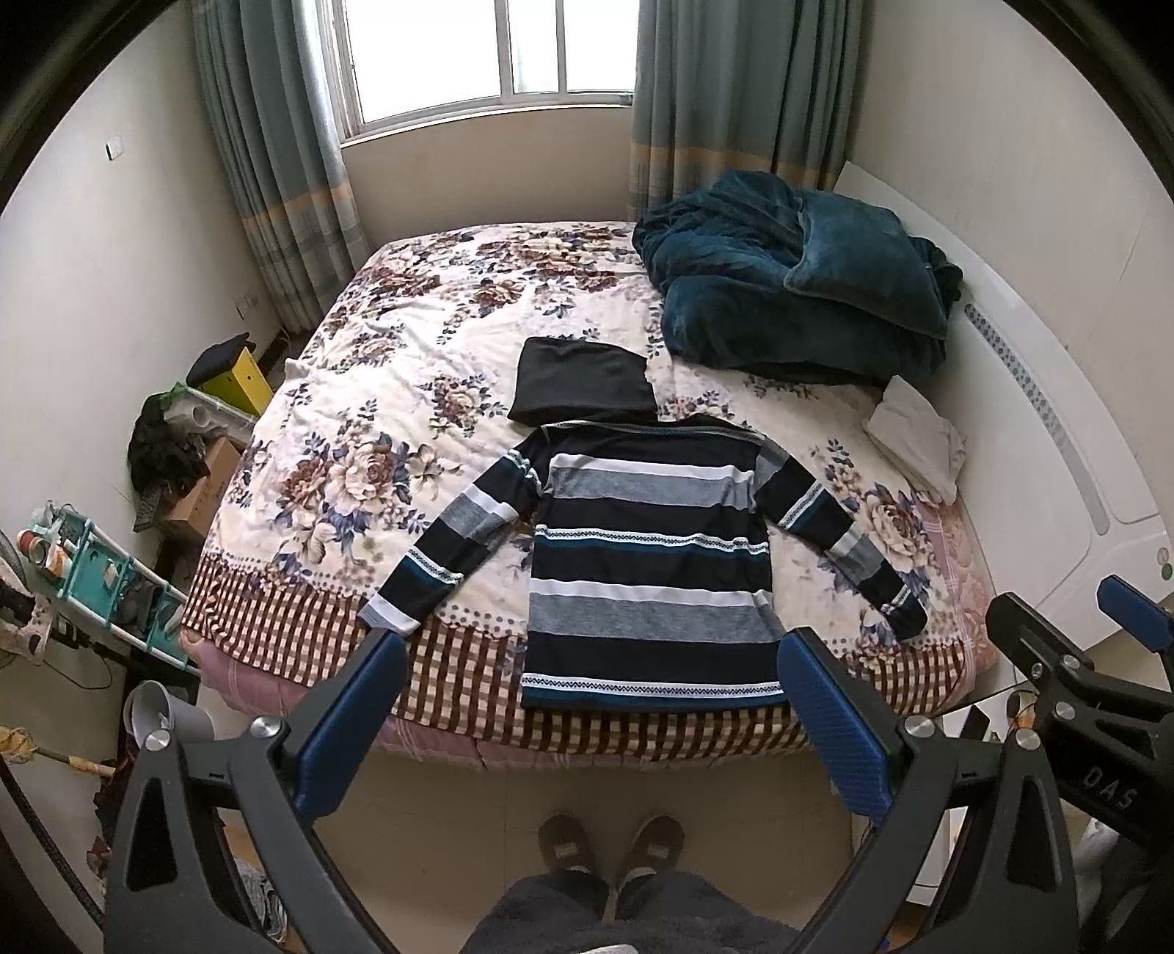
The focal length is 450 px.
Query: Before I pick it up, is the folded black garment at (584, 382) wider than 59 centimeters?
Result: no
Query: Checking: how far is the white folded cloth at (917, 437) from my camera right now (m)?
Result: around 0.835 meters
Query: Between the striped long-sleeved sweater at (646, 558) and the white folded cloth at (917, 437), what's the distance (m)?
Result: around 0.717 meters
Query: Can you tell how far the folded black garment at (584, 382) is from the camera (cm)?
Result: around 91.3 centimeters
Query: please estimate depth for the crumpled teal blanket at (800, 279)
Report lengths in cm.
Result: around 79.6 centimeters
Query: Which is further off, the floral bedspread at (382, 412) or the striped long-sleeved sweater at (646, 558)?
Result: the floral bedspread
